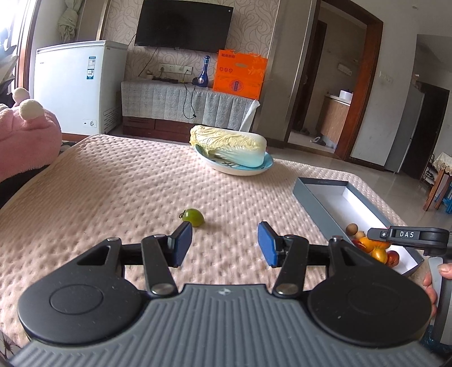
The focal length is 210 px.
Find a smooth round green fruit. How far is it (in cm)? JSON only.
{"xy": [192, 213], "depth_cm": 30.8}
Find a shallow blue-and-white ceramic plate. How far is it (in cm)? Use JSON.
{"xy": [237, 171], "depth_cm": 45.8}
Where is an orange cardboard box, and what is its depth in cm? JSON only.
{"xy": [239, 73], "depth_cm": 158.8}
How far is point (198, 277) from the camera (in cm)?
23.4
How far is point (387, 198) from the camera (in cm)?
184.4
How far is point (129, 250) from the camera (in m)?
0.092
